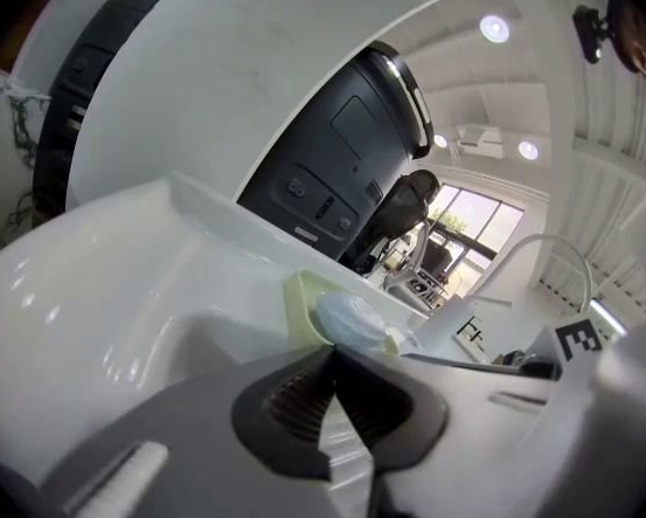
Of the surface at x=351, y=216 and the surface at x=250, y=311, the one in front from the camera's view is the surface at x=250, y=311.
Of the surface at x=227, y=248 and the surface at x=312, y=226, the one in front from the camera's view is the surface at x=227, y=248.
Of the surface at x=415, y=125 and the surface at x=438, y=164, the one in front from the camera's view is the surface at x=415, y=125.
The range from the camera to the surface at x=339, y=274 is 21.3 centimetres.
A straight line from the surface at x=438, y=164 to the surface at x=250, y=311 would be 766.0 centimetres long.
